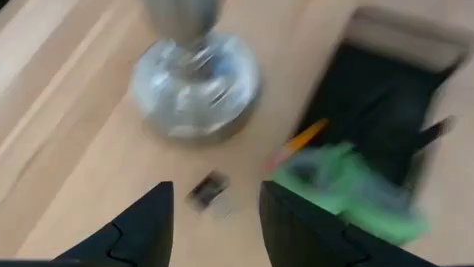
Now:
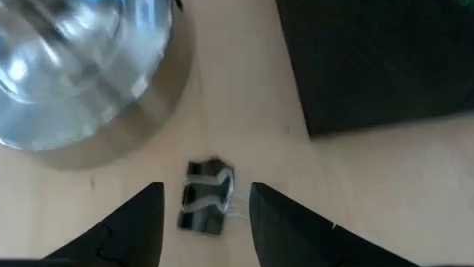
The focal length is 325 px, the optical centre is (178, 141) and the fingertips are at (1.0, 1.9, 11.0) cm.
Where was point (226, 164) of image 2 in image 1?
[227, 180]
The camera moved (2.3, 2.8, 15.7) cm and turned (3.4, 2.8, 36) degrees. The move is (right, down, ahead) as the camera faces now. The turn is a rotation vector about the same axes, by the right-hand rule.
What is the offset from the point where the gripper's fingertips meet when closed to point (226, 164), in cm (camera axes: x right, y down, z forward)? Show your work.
Match in image 1: (227, 180)
Lens distortion: too large to triangulate
Estimated depth ≈ 15.2 cm
Right of the camera = (x - centre x) · depth / focal length = (226 - 178) · 15.2 / 325 = 2.2 cm
Down from the camera = (y - centre y) · depth / focal length = (164 - 141) · 15.2 / 325 = 1.1 cm
Offset = (right, down, depth) - fingertips = (2.2, 1.1, 15.2) - (1.0, 1.9, 11.0) = (1.2, -0.8, 4.2) cm
Is that point where the fingertips would close? no
